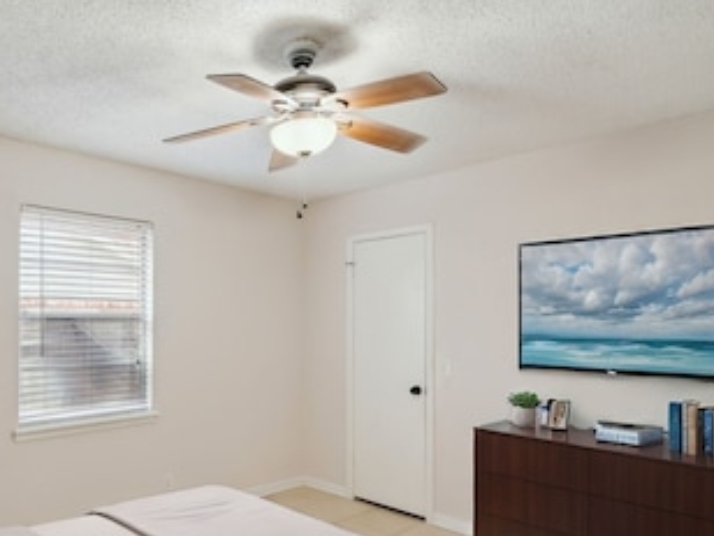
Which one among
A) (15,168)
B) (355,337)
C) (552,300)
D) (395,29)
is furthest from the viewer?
(355,337)

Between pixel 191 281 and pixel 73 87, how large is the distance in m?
1.84

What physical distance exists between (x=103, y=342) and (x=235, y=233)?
136cm

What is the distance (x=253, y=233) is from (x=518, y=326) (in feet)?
6.73

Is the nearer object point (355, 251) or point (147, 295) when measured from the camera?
point (147, 295)

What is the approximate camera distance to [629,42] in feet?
8.56

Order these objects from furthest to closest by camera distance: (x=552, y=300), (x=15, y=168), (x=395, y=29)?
(x=552, y=300)
(x=15, y=168)
(x=395, y=29)

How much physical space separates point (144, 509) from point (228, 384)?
205 cm

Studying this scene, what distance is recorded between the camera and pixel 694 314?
3.40m

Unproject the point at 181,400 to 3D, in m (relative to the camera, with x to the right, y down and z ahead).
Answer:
(-1.27, 0.95, 4.04)

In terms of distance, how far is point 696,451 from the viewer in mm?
3159

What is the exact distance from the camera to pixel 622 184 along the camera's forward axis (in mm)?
3687

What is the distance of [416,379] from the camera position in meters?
4.42

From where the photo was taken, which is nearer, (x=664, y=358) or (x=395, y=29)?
(x=395, y=29)

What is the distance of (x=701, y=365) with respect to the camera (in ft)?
11.0

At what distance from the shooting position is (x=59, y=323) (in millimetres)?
3424

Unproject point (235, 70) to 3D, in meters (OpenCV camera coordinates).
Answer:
(-0.54, -0.82, 2.56)

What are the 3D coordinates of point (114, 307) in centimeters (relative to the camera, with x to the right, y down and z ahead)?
(-163, 26, 374)

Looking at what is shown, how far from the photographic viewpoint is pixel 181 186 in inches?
165

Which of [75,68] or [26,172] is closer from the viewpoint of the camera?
[75,68]

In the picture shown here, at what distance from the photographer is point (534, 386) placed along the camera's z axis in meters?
3.89

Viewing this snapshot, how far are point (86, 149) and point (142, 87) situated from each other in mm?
1092

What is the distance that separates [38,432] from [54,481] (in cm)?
33
